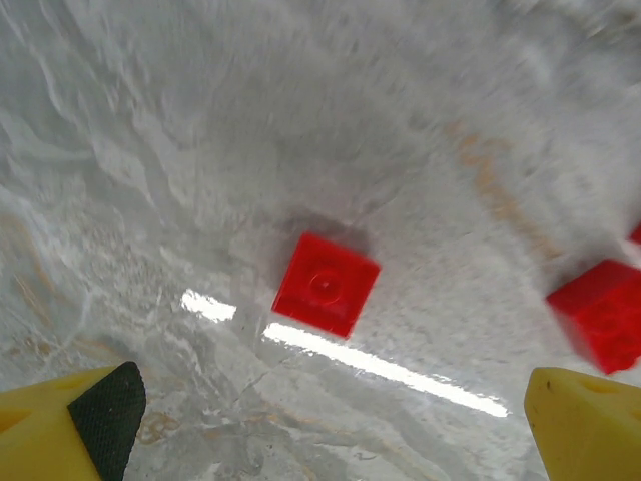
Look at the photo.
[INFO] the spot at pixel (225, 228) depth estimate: 16 cm
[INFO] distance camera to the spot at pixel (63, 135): 15 cm
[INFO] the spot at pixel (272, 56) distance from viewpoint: 14 cm
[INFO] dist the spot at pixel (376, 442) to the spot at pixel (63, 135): 18 cm
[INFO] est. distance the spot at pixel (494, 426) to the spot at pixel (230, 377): 12 cm
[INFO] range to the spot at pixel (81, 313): 16 cm
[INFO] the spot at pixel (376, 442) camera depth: 18 cm
